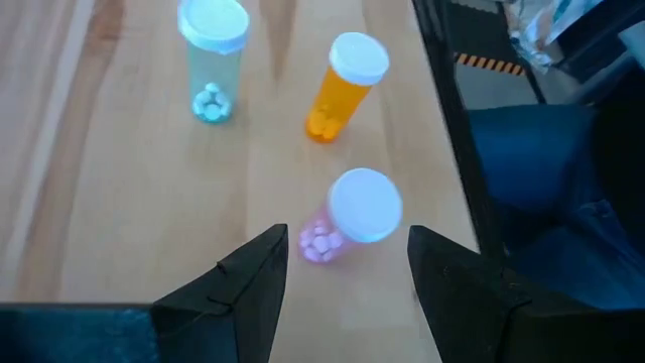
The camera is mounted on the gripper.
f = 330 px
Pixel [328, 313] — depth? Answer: Approx. 0.181 meters.
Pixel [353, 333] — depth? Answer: Approx. 0.181 meters.
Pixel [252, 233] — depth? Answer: Approx. 0.183 meters.
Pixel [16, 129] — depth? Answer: Approx. 0.164 meters.
